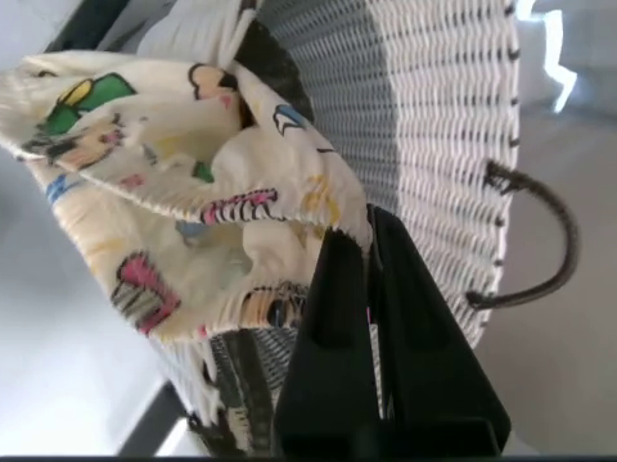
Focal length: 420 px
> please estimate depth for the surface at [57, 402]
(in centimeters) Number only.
64.9
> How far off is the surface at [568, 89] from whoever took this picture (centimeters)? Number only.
111.7
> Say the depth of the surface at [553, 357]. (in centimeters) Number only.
89.2
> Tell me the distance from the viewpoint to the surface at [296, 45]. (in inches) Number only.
19.6
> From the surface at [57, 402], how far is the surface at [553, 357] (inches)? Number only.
37.8
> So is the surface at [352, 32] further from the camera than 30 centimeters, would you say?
yes
